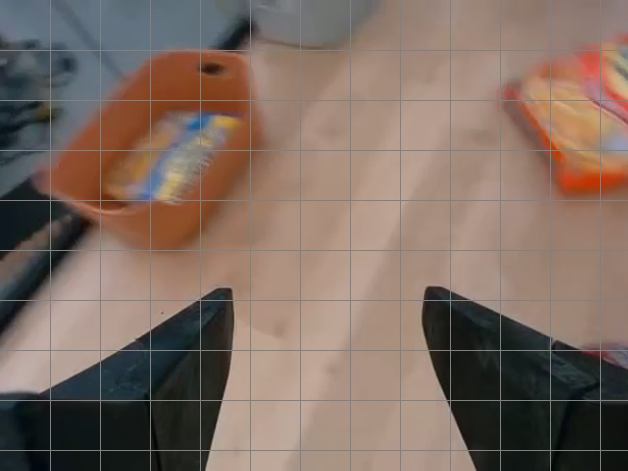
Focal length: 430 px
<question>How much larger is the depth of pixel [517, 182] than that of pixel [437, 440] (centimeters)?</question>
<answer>The gap is 9.7 cm.</answer>
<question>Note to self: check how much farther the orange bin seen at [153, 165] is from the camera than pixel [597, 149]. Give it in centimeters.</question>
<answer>8.9 cm farther.</answer>
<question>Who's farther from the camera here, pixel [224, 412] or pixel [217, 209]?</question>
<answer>My answer is pixel [217, 209].</answer>
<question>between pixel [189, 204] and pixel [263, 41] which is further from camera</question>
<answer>Pixel [263, 41], I'd say.</answer>
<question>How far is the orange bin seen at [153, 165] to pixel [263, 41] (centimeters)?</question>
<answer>The distance is about 26.4 cm.</answer>
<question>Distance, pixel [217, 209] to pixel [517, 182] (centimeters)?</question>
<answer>That's roughly 27.0 cm.</answer>
